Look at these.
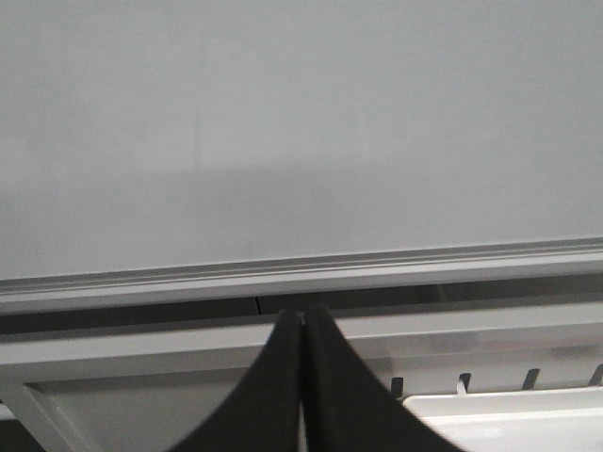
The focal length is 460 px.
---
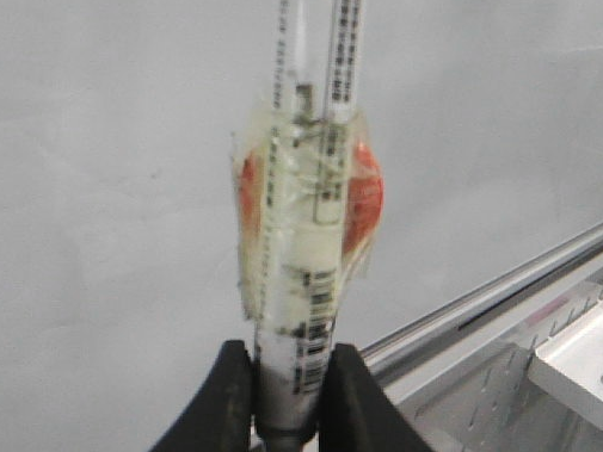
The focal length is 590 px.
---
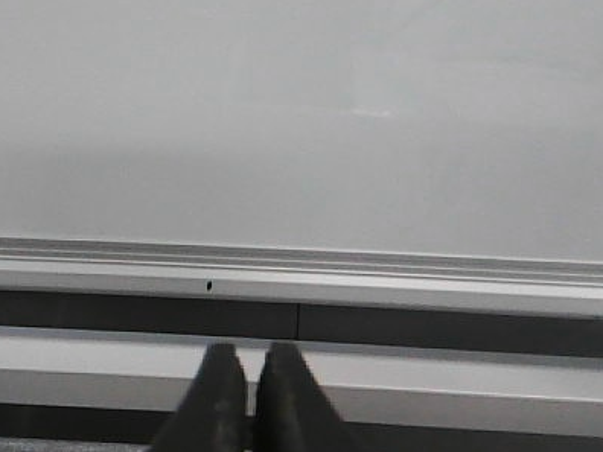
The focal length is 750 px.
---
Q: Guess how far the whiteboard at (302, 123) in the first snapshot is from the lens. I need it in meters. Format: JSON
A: {"value_m": 0.191}
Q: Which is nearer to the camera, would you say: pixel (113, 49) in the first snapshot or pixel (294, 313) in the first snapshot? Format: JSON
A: {"value": "pixel (294, 313) in the first snapshot"}
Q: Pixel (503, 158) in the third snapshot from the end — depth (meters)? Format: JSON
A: {"value_m": 0.205}
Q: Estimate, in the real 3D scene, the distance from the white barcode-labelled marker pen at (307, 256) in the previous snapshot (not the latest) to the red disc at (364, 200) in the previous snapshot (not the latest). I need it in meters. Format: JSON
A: {"value_m": 0.017}
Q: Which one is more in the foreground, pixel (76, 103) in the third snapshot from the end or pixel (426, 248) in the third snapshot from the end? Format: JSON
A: {"value": "pixel (76, 103) in the third snapshot from the end"}
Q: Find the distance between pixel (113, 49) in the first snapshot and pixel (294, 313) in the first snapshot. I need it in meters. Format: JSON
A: {"value_m": 0.127}
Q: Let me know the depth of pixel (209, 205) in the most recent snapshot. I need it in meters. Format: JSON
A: {"value_m": 0.209}
